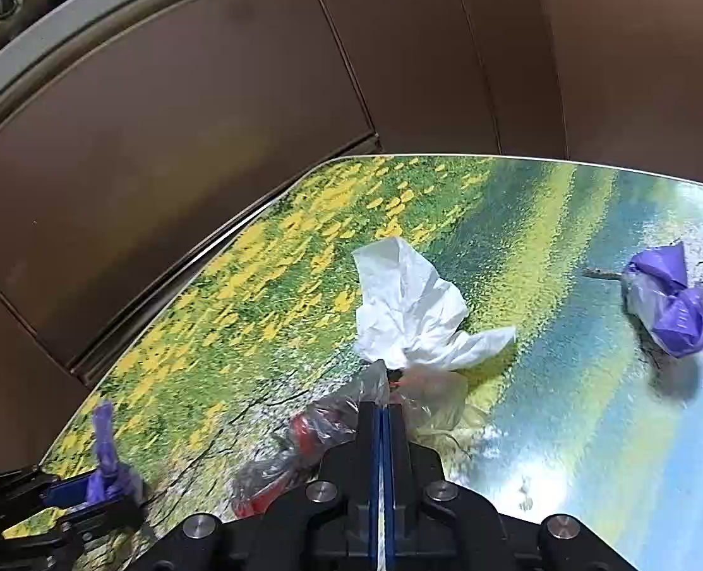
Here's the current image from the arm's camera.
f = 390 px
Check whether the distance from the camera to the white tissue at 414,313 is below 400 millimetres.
Yes.

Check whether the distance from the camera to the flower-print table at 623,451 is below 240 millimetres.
Yes.

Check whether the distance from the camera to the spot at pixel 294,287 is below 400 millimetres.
Yes.

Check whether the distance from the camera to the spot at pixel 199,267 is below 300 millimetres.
No.

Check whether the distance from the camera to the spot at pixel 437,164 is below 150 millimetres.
No.

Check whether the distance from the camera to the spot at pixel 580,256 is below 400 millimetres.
Yes.

